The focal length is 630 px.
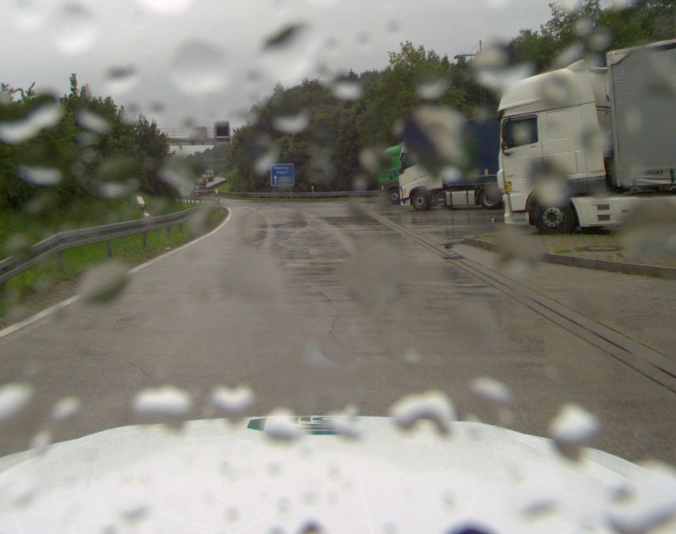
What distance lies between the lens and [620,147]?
13673 mm

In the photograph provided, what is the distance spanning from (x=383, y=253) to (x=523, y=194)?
4.17 m

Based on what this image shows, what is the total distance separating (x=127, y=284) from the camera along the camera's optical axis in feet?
31.5

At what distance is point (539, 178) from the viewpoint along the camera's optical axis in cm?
1503

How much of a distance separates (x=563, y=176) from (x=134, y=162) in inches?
871

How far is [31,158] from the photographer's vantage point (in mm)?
16373

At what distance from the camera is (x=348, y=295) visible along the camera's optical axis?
856cm

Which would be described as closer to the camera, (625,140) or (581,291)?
(581,291)

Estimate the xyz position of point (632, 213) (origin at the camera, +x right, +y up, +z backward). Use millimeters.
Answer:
(6185, 1180, -13806)

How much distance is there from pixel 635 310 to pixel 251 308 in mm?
4348

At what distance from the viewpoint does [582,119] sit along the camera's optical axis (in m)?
14.1

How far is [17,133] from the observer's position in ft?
53.0

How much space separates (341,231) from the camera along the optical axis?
19641 mm

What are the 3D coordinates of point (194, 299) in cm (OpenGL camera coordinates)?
(-195, -41, -841)

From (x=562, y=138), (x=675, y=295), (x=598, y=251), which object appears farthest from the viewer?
(x=562, y=138)

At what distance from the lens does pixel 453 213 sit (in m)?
27.7

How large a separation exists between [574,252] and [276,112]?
70.1 meters

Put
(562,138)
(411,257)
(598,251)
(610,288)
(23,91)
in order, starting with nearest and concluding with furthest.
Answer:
(610,288), (598,251), (411,257), (562,138), (23,91)

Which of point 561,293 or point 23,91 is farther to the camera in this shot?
point 23,91

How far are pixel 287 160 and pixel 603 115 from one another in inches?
2226

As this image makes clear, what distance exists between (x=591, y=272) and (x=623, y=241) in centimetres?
294

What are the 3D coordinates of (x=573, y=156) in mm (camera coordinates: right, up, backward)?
(5248, 2500, -14383)

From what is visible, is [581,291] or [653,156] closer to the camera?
[581,291]
